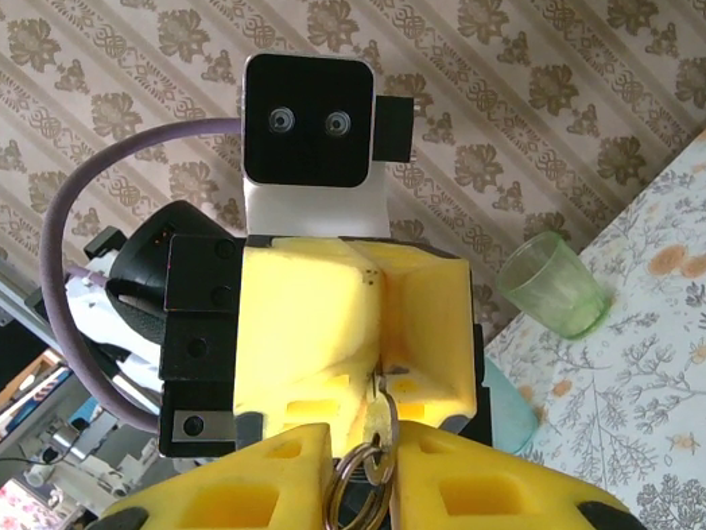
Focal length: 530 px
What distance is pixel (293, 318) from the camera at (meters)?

0.097 m.

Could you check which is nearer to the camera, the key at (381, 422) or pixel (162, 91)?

The key at (381, 422).

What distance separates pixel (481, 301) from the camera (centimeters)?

75.4 cm.

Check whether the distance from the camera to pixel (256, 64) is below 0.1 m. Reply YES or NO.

NO.

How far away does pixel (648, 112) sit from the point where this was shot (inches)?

27.4 in.

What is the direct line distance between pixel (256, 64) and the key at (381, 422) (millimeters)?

119 mm.

